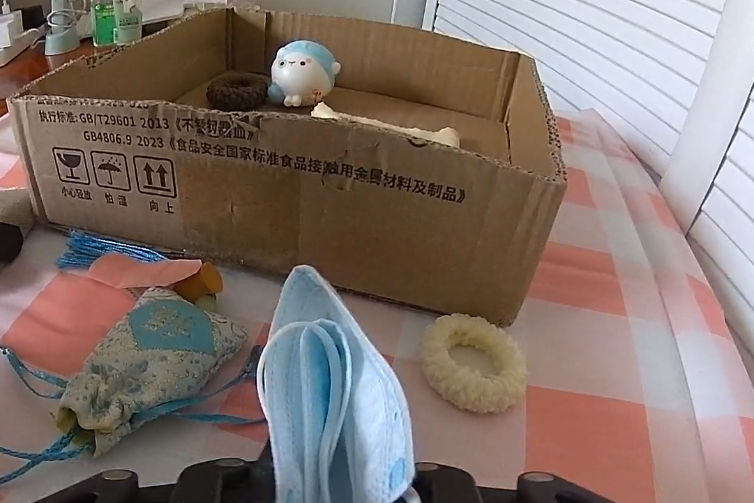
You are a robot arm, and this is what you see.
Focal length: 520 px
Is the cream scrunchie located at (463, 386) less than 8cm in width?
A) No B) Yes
B
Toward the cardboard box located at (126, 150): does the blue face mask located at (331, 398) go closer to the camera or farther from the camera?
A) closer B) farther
B
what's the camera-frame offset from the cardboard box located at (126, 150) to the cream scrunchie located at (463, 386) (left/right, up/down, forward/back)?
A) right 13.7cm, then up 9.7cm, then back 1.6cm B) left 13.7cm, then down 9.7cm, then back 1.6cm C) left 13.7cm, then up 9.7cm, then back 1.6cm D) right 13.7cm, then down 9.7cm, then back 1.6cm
D
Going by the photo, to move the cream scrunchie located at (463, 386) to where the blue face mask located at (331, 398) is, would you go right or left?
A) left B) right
A
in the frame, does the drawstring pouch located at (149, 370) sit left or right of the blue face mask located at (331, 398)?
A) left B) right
A
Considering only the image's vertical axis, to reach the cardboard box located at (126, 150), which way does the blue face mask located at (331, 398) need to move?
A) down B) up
B
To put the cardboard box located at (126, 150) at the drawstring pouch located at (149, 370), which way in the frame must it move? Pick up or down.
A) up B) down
B
